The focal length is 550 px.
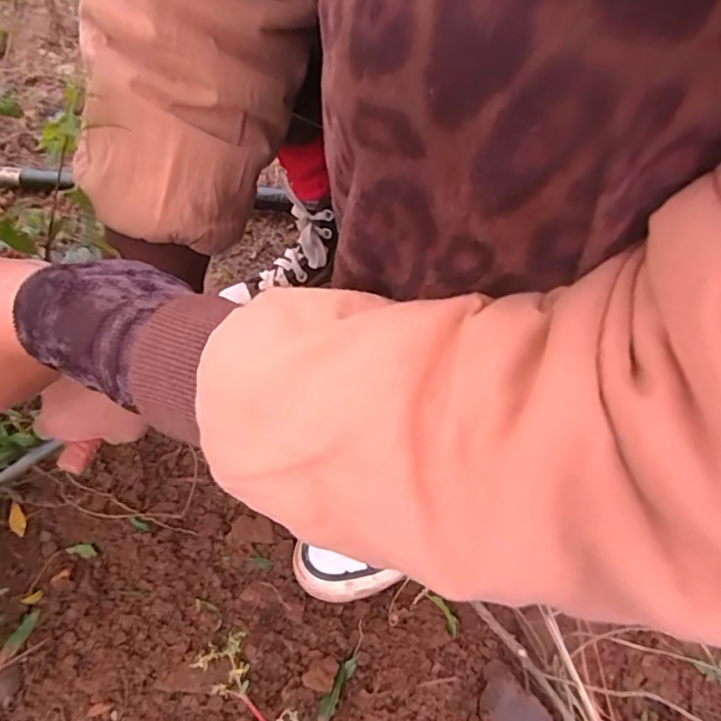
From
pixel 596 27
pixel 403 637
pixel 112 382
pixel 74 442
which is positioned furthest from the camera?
pixel 403 637

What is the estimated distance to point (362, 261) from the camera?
0.172m

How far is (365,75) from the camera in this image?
5.09 inches

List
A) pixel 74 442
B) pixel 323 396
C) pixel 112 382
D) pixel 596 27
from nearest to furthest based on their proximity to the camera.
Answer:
pixel 596 27 → pixel 323 396 → pixel 112 382 → pixel 74 442

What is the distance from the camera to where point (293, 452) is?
15.1cm

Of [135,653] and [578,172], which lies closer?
[578,172]

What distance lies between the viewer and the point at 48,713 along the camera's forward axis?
349 mm

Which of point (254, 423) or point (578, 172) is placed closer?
point (578, 172)

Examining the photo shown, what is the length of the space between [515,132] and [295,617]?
38.7 centimetres

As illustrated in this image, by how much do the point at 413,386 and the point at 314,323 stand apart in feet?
0.120

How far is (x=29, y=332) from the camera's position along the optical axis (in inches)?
8.14

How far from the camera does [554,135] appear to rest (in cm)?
11.3

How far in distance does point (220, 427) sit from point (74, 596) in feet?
1.177

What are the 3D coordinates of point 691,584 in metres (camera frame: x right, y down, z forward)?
(0.065, 0.045, 0.110)

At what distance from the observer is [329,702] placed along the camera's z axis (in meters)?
0.355

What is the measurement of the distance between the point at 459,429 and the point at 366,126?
75mm

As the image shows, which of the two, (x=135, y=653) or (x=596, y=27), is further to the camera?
(x=135, y=653)

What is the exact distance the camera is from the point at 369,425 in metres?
0.143

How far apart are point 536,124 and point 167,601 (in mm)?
409

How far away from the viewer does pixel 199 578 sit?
1.364 ft

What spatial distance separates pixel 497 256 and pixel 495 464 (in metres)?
0.052

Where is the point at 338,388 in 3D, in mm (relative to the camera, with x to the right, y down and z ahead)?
(-6, 8, 148)

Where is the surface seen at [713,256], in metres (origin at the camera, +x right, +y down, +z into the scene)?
(0.062, -0.018, 0.104)
